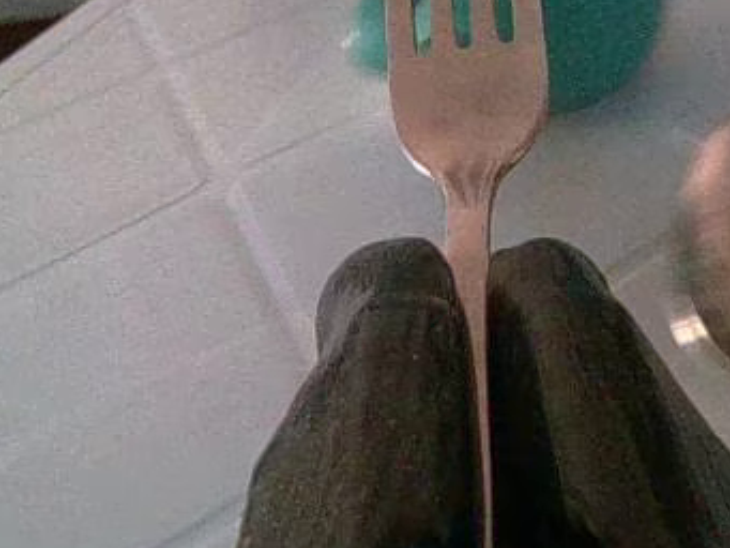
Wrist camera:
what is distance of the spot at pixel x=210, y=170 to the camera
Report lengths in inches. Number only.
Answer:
10.5
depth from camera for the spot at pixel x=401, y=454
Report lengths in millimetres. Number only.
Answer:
63
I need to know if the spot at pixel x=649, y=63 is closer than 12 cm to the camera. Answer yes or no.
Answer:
no
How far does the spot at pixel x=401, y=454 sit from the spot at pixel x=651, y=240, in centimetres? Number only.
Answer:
13.8
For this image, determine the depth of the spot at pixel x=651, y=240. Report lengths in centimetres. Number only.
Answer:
18.6
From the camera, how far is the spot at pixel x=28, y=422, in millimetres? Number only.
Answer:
188
